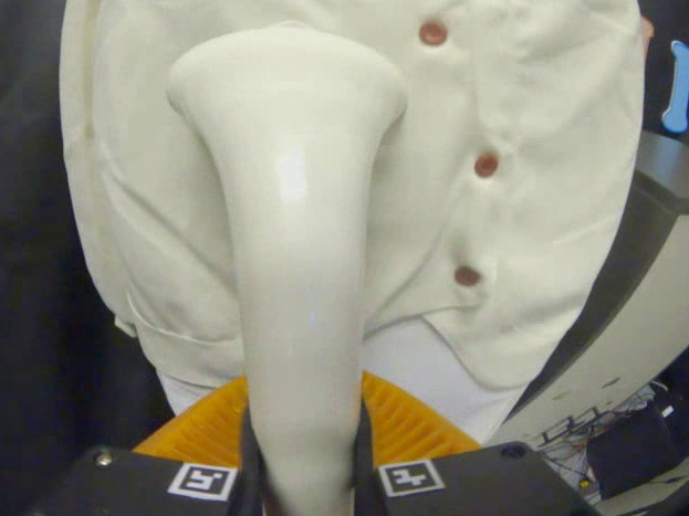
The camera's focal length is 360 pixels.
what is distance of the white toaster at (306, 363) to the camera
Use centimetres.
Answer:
not in view
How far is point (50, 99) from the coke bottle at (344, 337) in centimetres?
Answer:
can't see any coke bottle
